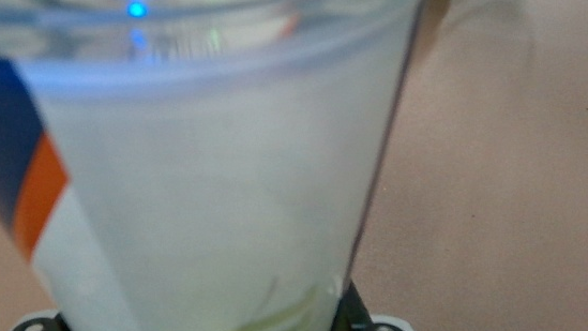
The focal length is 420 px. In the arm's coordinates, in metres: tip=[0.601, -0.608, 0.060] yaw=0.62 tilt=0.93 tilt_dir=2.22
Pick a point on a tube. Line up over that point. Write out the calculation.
Tube: pixel (224, 148)
Where the gripper would land: (222, 298)
Offset right in the image ~ 0.006 m
Offset up in the image ~ 0.019 m
Image right, in the arm's axes = (cos(yaw), sin(yaw)) = (cos(0.62), sin(0.62)) = (0.814, 0.581)
Image up, in the arm's axes = (-sin(yaw), cos(yaw)) = (-0.581, 0.814)
Move = offset right * image right + offset up * image up = 0.006 * (0.814, 0.581) + 0.019 * (-0.581, 0.814) = (-0.006, 0.019) m
Target = tip + move = (0.601, -0.608) + (-0.006, 0.019) = (0.595, -0.589) m
Length of the move = sqrt((-0.006)**2 + 0.019**2) = 0.01992 m
Already lined up (within 0.02 m)? 0.01992 < 0.02, so yes
